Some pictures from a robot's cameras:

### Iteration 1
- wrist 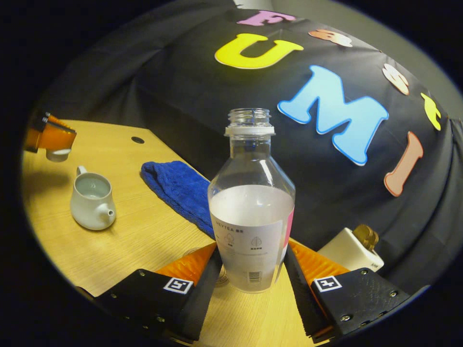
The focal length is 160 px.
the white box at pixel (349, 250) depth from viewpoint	26.9 cm

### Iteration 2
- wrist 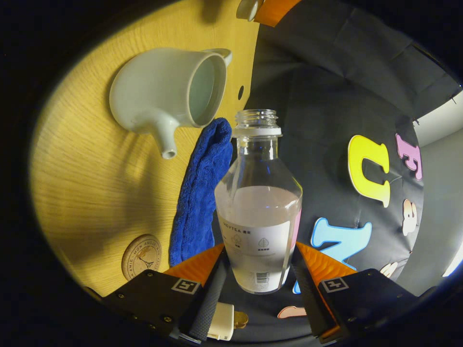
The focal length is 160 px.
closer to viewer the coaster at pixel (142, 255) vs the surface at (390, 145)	the coaster at pixel (142, 255)

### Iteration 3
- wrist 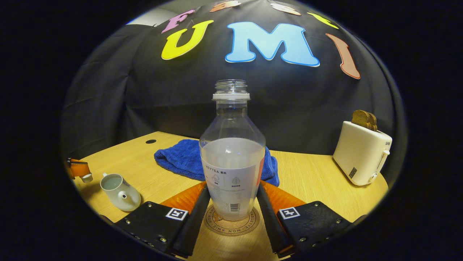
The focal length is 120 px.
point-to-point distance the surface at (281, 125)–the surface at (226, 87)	35.8 cm
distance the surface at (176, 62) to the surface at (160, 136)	48.6 cm
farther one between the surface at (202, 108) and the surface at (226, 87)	the surface at (202, 108)
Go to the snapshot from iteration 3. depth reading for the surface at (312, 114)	33.7 cm
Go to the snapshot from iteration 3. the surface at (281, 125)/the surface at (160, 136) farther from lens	the surface at (160, 136)
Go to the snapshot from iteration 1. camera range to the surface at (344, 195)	41.4 cm
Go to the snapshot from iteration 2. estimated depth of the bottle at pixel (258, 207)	7.5 cm
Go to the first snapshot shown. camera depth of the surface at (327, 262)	7.5 cm
